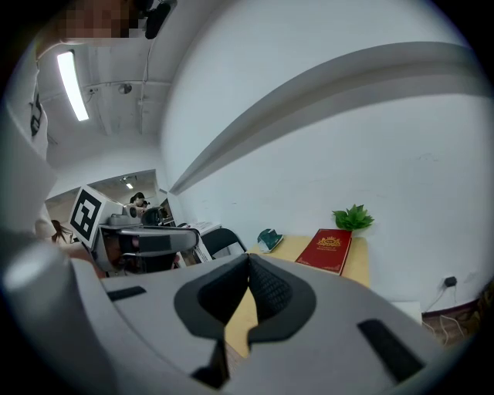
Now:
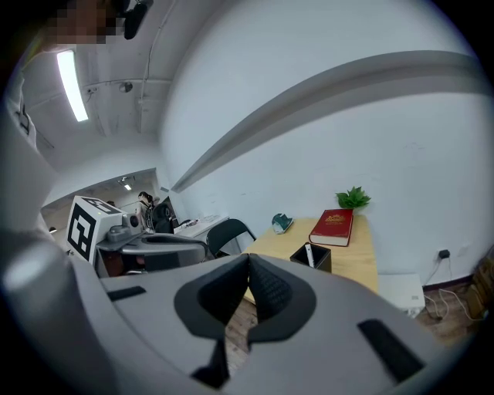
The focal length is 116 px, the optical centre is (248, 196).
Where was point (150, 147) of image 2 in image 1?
[151, 148]
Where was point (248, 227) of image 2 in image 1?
[238, 238]
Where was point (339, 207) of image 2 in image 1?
[336, 227]
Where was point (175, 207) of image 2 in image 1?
[173, 209]
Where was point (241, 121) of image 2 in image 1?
[228, 125]
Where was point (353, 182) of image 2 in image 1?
[354, 200]
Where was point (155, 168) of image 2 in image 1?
[155, 169]
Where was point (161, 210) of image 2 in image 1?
[152, 215]
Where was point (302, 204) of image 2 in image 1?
[294, 219]
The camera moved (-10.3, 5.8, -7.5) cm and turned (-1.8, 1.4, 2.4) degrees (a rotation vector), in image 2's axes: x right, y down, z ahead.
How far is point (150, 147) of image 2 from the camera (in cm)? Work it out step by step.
In image 1: (151, 148)
Lens distortion: too large to triangulate
Depth ≈ 232.8 cm
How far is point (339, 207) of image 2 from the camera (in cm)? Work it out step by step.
In image 1: (336, 227)
Lens distortion: too large to triangulate
Depth ≈ 60.4 cm
